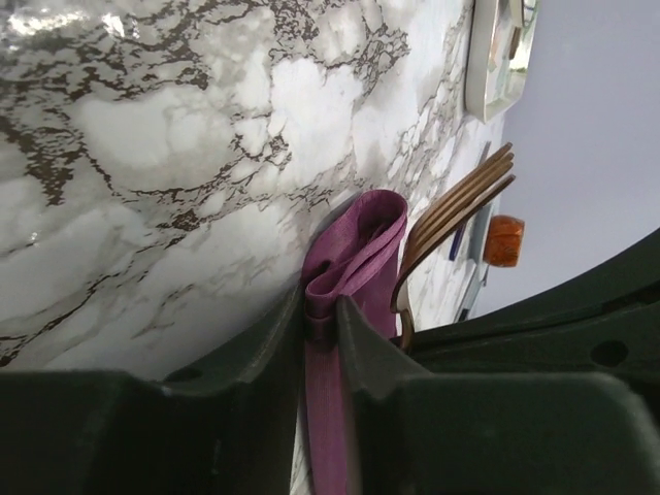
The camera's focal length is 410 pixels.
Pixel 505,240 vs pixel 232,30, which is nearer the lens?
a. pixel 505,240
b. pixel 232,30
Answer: b. pixel 232,30
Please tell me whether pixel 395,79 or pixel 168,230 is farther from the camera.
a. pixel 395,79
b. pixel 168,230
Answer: a. pixel 395,79
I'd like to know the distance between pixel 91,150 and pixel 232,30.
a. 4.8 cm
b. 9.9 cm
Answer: a. 4.8 cm
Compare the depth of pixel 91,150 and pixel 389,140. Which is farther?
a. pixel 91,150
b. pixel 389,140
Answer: b. pixel 389,140
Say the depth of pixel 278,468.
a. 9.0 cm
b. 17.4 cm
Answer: a. 9.0 cm
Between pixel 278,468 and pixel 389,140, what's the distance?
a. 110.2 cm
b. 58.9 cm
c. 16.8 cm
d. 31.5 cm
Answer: c. 16.8 cm
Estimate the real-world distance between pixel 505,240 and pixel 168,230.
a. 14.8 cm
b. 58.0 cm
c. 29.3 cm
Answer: b. 58.0 cm
